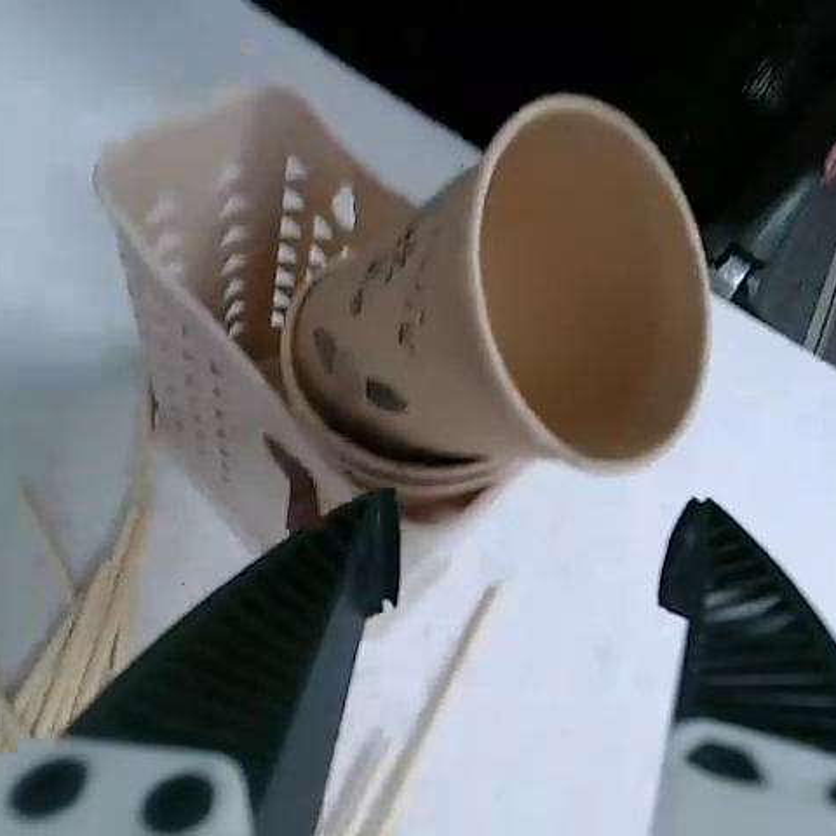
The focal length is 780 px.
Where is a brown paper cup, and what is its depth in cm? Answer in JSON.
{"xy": [526, 323], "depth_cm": 21.7}
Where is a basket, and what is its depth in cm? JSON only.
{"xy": [232, 199], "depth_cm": 28.1}
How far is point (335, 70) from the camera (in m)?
0.50
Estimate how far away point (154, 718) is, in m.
0.08
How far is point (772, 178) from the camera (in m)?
0.48
